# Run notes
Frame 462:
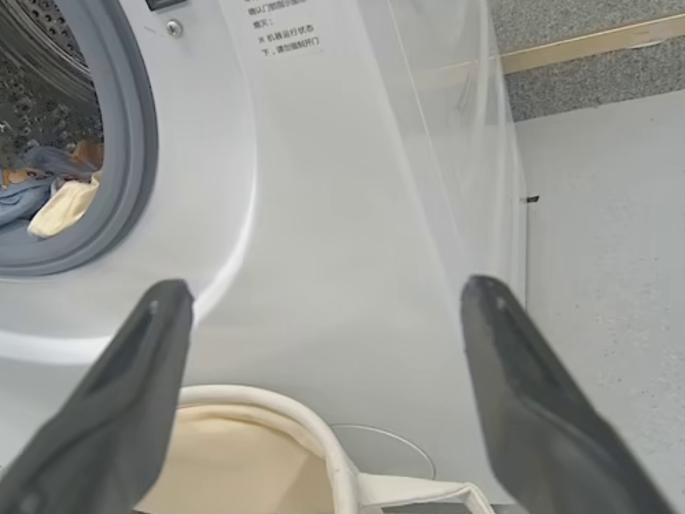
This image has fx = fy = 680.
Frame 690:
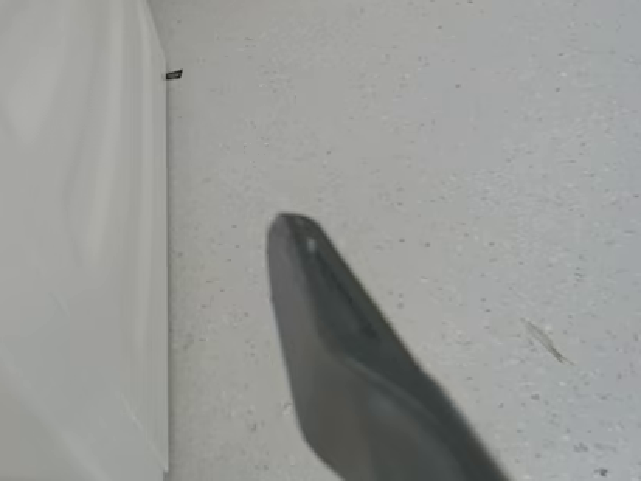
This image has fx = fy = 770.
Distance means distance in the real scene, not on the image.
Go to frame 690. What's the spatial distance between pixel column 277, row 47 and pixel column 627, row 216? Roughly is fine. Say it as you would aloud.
thirty-three centimetres

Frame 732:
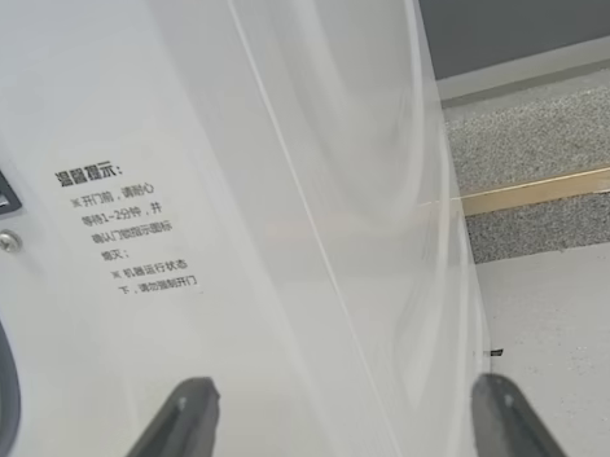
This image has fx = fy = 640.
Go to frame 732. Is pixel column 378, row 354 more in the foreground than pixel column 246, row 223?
no

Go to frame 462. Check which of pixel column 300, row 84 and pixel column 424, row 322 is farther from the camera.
pixel column 424, row 322

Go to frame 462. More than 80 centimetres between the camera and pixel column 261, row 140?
no

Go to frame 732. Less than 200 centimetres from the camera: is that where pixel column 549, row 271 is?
yes

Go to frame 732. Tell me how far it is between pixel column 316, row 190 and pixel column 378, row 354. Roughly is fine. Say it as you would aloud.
nine centimetres

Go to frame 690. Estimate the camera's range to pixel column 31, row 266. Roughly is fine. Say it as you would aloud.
twenty-nine centimetres

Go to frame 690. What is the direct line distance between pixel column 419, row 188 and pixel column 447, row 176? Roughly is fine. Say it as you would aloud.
two centimetres

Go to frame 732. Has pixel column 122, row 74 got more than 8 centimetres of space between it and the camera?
yes

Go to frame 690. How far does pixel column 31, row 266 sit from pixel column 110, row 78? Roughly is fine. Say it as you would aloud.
twenty-two centimetres

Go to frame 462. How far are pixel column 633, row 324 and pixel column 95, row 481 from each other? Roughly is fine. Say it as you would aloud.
sixty-eight centimetres

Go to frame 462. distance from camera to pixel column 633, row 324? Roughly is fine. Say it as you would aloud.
sixty-eight centimetres

